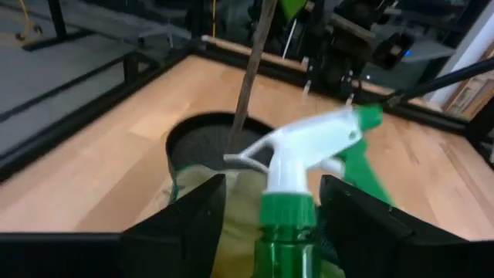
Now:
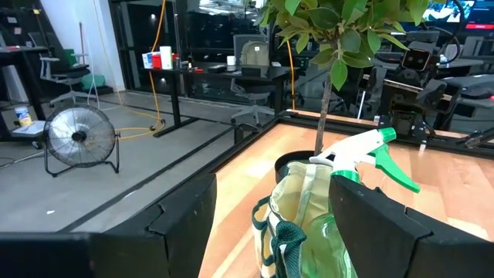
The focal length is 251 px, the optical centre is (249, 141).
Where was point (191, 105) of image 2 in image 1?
[83, 12]
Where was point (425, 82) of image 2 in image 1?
[375, 25]
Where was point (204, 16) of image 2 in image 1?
out of view
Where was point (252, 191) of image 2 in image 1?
[138, 164]
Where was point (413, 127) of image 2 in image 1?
[343, 78]
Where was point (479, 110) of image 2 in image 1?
[399, 64]
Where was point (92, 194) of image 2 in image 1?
out of view
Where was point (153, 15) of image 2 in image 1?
out of view
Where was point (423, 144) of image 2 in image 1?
[349, 99]
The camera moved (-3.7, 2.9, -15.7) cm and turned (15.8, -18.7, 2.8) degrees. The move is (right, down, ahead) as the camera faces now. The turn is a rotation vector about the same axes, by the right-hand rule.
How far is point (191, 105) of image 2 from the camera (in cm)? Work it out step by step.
Match in image 1: (83, 12)
Lens distortion: small
With the camera's turn undone = (83, 12) rotated by (-15.8, 18.7, -2.8) degrees = (188, 106)
Parallax in x = 188 - 191 = -3 px, too small to triangulate
Depth by eye ≈ 412.9 cm
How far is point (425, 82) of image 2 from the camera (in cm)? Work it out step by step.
Match in image 1: (375, 25)
Lens distortion: small
With the camera's turn undone = (375, 25) rotated by (-15.8, 18.7, -2.8) degrees = (476, 75)
Parallax in x = 476 - 425 = 51 px
Pixels from centre = 476 - 249 = 227 px
Depth = (focal length · move right - pixels from centre · move ahead) / parallax = (251 · (-3.7) - 227 · (-15.7)) / 51 = (-928.7 - (-3563.9)) / 51 = 2635.2 / 51 = 51.7 cm
